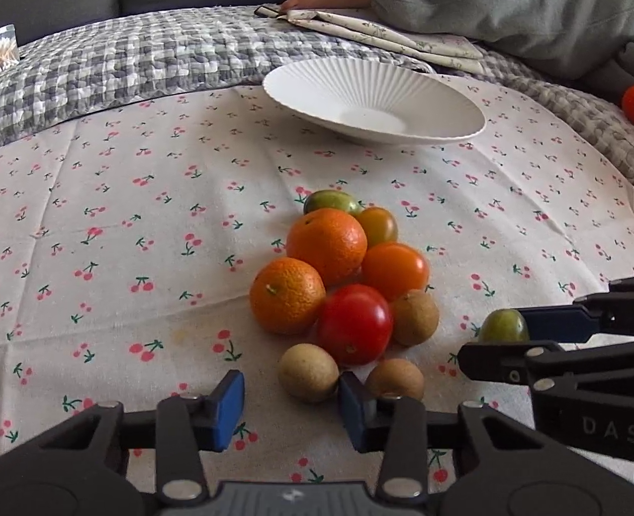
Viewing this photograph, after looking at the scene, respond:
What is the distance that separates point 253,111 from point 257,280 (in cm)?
25.3

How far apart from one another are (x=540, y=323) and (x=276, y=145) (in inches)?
9.83

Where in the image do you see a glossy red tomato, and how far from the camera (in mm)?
(354, 324), 163 mm

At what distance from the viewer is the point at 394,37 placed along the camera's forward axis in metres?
0.483

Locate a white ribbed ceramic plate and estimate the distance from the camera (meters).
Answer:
(296, 84), 0.363 meters

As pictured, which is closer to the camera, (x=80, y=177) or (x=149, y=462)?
(x=149, y=462)

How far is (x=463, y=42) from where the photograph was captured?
0.526 m

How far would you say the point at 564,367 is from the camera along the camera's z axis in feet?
0.344

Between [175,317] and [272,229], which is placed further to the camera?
[272,229]

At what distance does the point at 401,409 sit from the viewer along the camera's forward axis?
92mm

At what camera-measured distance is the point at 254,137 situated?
0.327 m

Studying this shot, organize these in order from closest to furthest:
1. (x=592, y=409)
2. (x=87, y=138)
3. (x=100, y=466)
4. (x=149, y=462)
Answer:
(x=100, y=466), (x=592, y=409), (x=149, y=462), (x=87, y=138)

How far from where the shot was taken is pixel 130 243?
229 mm

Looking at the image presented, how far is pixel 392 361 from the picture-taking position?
160mm

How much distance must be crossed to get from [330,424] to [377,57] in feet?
1.570

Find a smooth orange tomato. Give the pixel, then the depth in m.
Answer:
(394, 270), 0.196 m

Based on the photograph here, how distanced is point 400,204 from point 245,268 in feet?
0.420

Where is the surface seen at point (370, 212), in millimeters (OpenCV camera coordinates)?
(33, -28, 228)

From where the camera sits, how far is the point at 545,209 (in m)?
0.294

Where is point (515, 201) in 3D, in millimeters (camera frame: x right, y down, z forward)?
(177, -54, 300)
